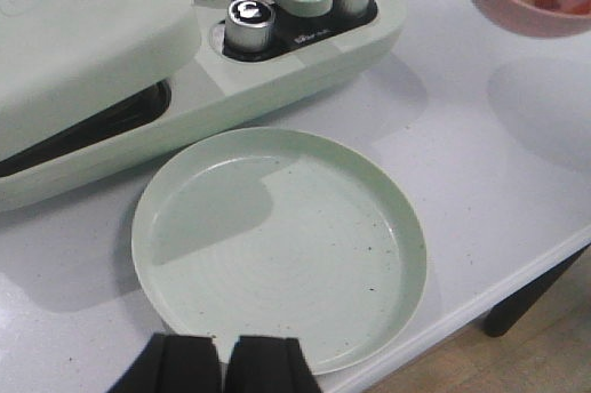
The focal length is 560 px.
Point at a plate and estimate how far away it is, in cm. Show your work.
Pixel: (269, 231)
Opposite edges: (133, 230), (426, 267)
Apparent size = √((426 − 133)² + (267 − 230)²) = 295 px
Physical size ≈ 18.2 cm
Distance from the camera = focal length × physical size / apparent size = 560 × 18.2 / 295 = 34.5 cm
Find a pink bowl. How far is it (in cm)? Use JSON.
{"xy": [534, 23], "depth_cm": 37.3}
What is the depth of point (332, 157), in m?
0.398
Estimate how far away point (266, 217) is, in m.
0.376
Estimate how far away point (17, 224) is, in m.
0.366
